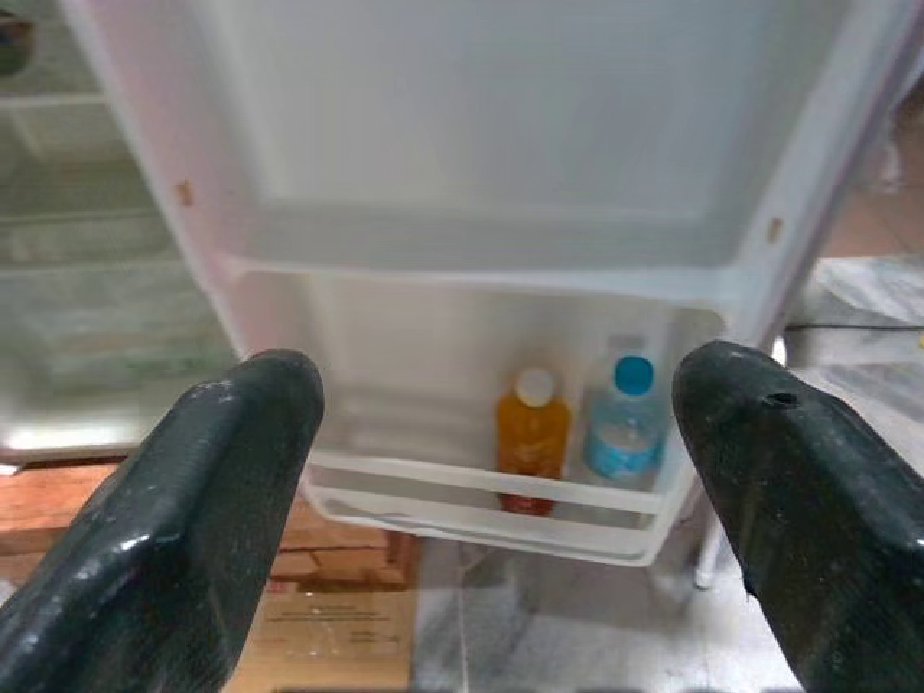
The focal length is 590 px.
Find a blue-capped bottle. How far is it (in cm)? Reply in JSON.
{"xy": [627, 422], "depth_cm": 49.1}
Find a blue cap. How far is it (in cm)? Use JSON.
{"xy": [633, 374], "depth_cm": 46.8}
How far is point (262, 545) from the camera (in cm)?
7.6
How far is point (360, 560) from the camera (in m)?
0.767
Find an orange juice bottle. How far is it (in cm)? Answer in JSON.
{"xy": [534, 419], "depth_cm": 50.2}
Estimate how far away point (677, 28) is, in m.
0.289
